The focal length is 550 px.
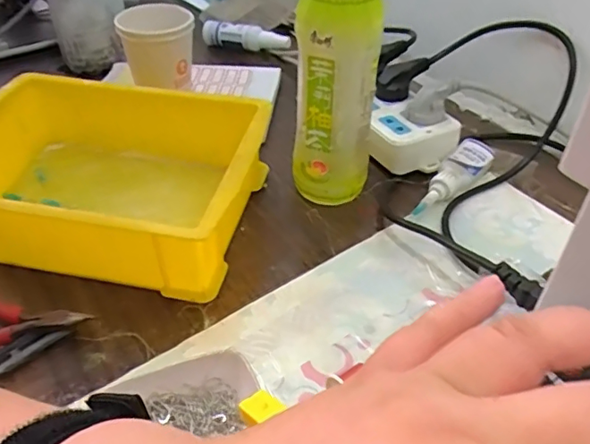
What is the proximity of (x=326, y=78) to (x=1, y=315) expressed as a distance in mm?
282

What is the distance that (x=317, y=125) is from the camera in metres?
0.432

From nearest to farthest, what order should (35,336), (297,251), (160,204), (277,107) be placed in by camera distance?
1. (35,336)
2. (297,251)
3. (160,204)
4. (277,107)

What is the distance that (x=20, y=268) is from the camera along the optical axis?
42.7cm

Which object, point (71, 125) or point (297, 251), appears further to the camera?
point (71, 125)

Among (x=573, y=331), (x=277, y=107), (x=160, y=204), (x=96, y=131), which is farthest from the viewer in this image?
(x=277, y=107)

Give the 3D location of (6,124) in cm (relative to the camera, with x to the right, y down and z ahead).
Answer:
(-24.6, -8.3, 46.6)

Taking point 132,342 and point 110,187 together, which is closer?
point 132,342

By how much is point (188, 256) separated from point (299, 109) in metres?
0.160

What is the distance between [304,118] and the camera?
435mm

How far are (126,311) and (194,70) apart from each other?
13.22 inches

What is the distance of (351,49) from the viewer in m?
0.389

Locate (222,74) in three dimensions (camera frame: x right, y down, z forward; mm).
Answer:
(-84, -170, 632)

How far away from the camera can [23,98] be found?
477 millimetres

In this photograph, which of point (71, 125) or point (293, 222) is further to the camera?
point (71, 125)

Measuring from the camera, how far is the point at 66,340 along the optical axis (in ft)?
1.216

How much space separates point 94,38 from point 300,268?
1.318ft

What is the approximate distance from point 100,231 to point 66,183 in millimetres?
171

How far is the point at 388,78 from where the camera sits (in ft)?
1.753

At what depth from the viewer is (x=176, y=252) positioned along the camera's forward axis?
359 millimetres

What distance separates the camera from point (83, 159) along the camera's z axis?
52.4cm

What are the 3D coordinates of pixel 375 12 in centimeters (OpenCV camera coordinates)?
(5.6, -14.7, 38.2)

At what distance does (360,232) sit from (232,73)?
0.935 ft
